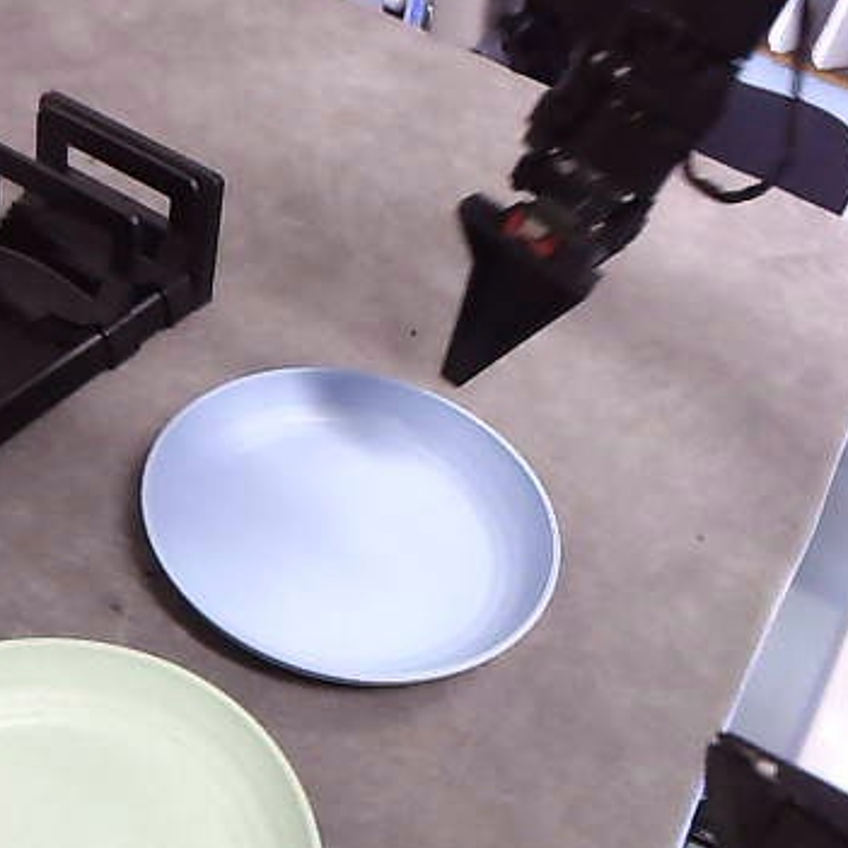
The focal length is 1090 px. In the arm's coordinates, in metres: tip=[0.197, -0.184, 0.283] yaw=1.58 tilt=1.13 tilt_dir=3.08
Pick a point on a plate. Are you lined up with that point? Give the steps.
Plate: at (334, 510)
Spot straight below the gripper: below the image
Gap right in the image ~ 0.033 m
Gap up in the image ~ 0.319 m
Image right, in the arm's axes = (cos(yaw), sin(yaw)) = (cos(1.58), sin(1.58)) = (-0.009, 1.000)
Image up, in the arm's axes = (-sin(yaw), cos(yaw)) = (-1.000, -0.009)
Move = gap right * image right + gap up * image up = 0.033 * (-0.009, 1.000) + 0.319 * (-1.000, -0.009) = (-0.319, 0.030) m
New position = tip + move = (0.197, -0.184) + (-0.319, 0.030) = (-0.122, -0.154) m
Length of the move = sqrt((-0.319)**2 + 0.030**2) = 0.320 m
Lined up (within 0.02 m)? 0.320 >= 0.02, so no
